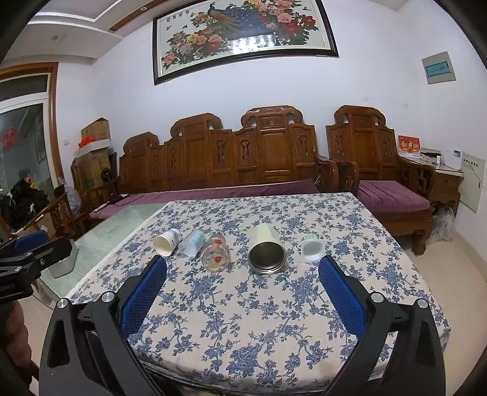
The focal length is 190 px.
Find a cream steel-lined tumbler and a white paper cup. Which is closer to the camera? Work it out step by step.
Cream steel-lined tumbler: pixel (266, 251), depth ≈ 45.3 cm
White paper cup: pixel (166, 242), depth ≈ 53.0 cm
Comparison: 45.3 < 53.0
Closer to the camera: cream steel-lined tumbler
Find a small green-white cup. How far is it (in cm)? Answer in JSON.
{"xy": [312, 248], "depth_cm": 43.5}
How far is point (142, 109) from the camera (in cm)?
165.2
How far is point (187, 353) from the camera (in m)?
0.244
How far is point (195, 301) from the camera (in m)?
0.368
